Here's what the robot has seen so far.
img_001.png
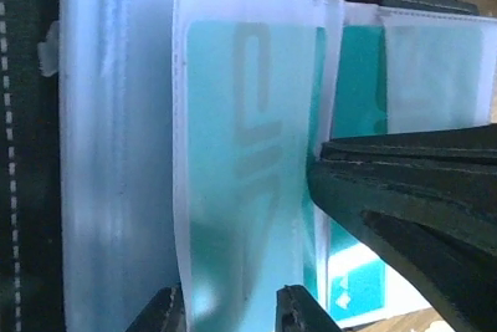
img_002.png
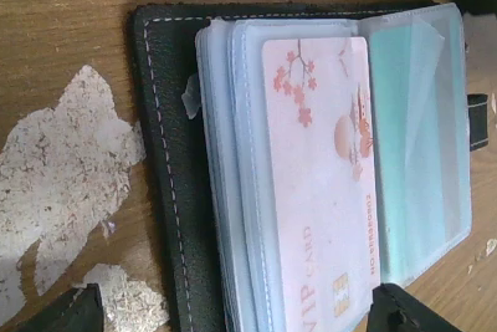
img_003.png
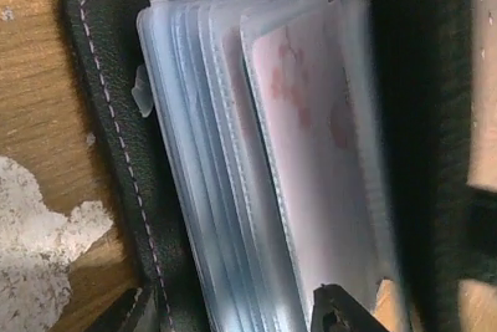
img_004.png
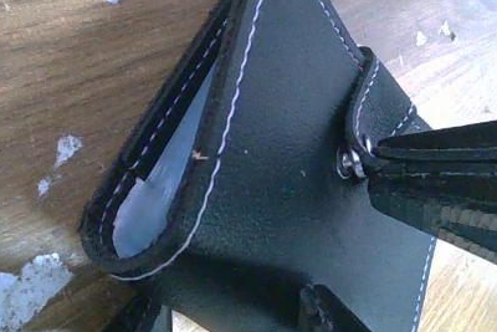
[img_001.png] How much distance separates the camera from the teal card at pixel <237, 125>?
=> 3.8 inches.
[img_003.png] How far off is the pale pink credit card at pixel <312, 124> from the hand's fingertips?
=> 1.6 inches.
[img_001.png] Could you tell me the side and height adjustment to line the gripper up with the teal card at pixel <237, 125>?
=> 0.0 inches right and 1.3 inches up.
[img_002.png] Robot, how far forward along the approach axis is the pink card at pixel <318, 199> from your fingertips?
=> 1.6 inches.
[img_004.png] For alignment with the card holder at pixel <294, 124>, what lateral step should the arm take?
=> 0.4 inches right.
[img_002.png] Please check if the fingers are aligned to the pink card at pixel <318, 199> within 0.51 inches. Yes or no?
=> No.
